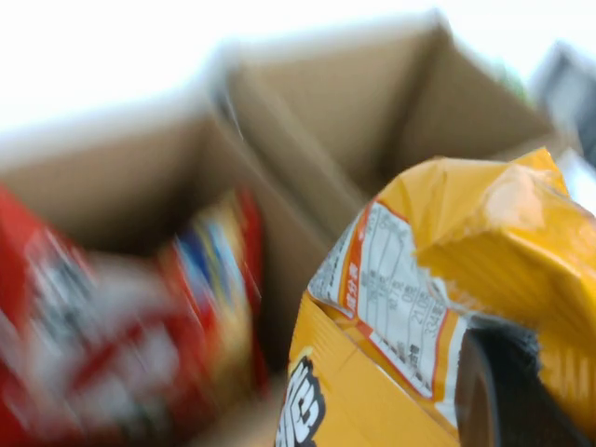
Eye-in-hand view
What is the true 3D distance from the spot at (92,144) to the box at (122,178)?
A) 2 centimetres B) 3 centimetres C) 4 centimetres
C
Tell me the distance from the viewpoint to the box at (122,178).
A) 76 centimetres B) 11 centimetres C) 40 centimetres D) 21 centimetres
C
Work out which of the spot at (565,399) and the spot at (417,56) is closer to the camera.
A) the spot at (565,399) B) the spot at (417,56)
A
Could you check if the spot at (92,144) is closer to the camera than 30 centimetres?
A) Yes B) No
B
